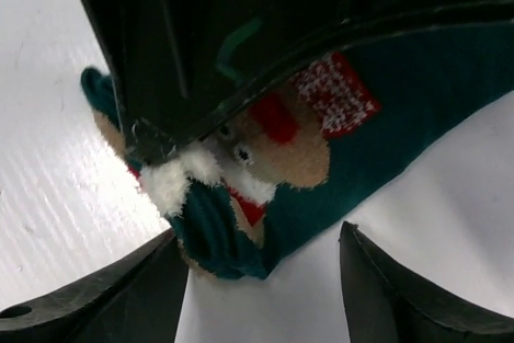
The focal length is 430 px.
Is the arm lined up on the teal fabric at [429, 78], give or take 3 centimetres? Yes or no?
no
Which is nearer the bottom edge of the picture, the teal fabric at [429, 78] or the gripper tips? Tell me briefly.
The gripper tips are closer to the bottom edge than the teal fabric at [429, 78].
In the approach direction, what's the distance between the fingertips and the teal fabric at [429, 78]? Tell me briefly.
Approximately 4.0 centimetres.
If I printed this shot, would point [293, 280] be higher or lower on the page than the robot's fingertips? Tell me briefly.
Point [293, 280] is lower in the shot.
